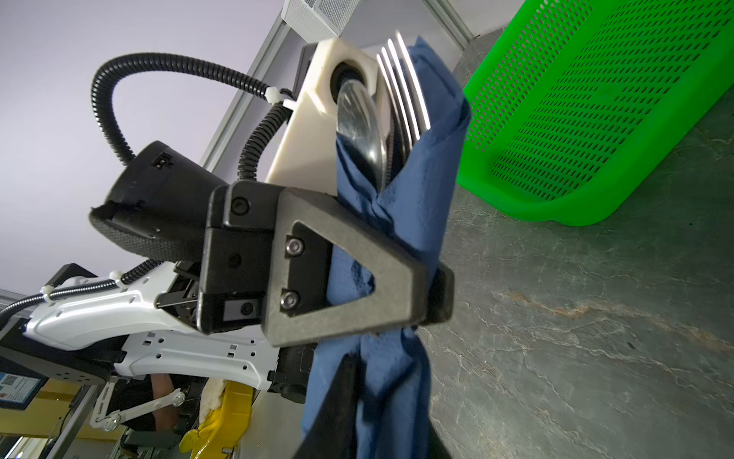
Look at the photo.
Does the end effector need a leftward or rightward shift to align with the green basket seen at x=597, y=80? Right, I think.
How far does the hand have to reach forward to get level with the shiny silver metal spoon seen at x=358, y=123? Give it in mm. About 41 mm along the axis.
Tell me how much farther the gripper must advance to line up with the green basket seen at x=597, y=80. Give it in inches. Approx. 12.4 in.
